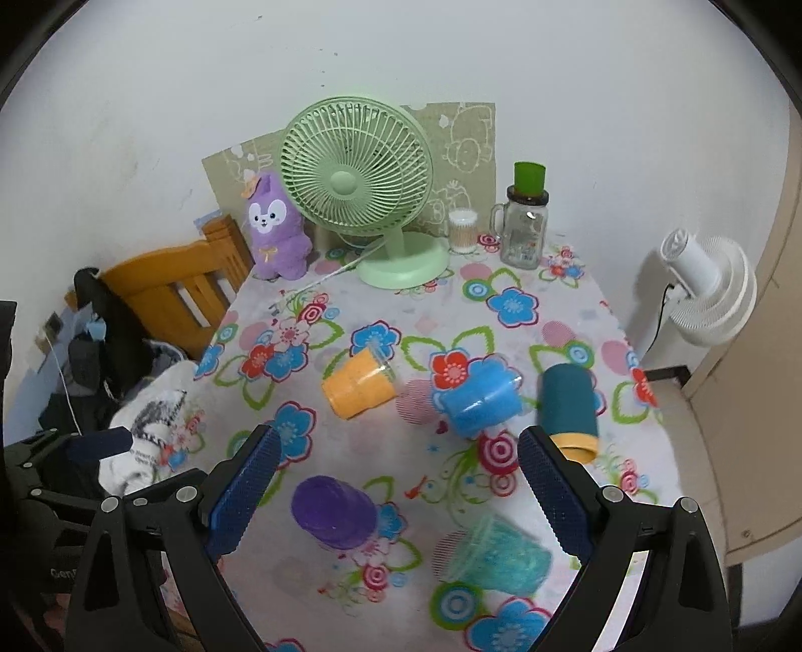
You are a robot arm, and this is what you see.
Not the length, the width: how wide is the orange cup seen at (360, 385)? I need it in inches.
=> 3.1 inches.
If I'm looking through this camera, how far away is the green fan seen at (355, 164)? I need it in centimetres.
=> 32.8 centimetres.
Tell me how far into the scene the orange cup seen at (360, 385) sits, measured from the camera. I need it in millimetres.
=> 336 millimetres.
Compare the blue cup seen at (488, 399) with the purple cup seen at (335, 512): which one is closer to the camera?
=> The purple cup.
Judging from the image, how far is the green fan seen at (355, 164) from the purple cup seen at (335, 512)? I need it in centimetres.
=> 37.1 centimetres.
